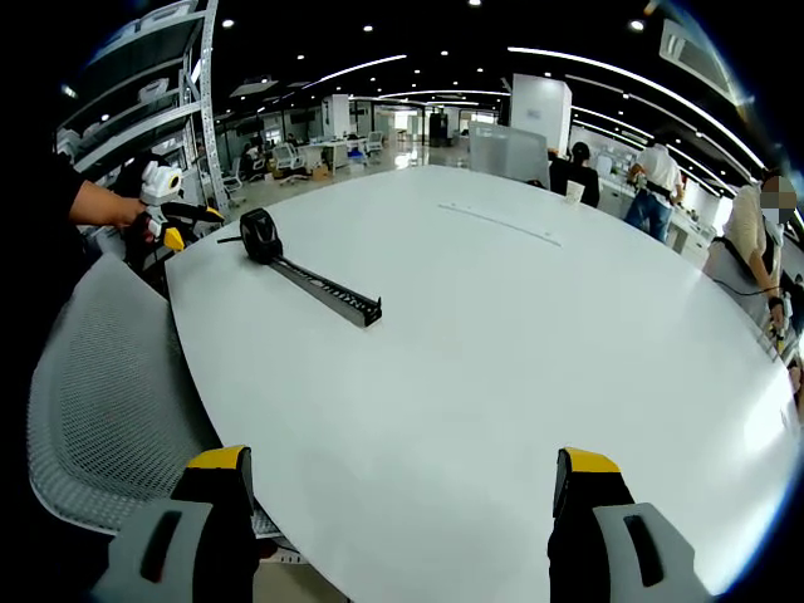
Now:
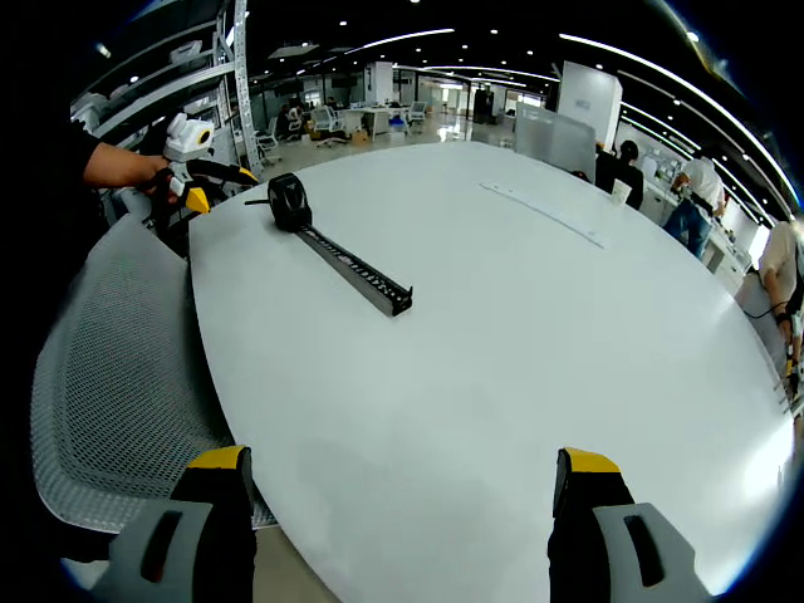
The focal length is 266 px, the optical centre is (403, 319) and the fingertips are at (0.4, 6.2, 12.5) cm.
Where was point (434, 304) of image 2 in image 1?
[404, 315]
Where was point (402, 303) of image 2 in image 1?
[373, 313]
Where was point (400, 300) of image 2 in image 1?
[370, 311]
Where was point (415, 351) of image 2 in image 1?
[389, 356]
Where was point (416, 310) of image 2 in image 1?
[387, 321]
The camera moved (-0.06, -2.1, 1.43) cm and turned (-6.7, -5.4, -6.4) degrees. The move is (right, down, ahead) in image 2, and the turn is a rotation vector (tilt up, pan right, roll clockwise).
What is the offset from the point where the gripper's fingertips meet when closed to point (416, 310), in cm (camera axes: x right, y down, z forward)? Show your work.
Match in image 1: (387, 321)
Lens distortion: small
Without the rotation = (387, 321) rotated by (6.7, 5.4, 6.4) degrees = (414, 289)
Parallax in y = 289 - 310 = -21 px
Pixels from centre = 289 - 319 = -30 px
Depth = (focal length * move down - pixels from centre * move ahead) / parallax = (266 * (-2.1) - (-30) * 1.43) / (-21) = (-558.6 - (-42.9)) / (-21) = -515.7 / (-21) = 24.6 cm
Right of the camera = (x - centre x) * depth / focal length = (416 - 403) * 24.6 / 266 = 1.2 cm
Down from the camera = (y - centre y) * depth / focal length = (310 - 319) * 24.6 / 266 = -0.8 cm
Offset = (right, down, depth) - fingertips = (1.2, -0.8, 24.6) - (0.4, 6.2, 12.5) = (0.8, -7.0, 12.1) cm
Would closing now pinch that exact spot? no
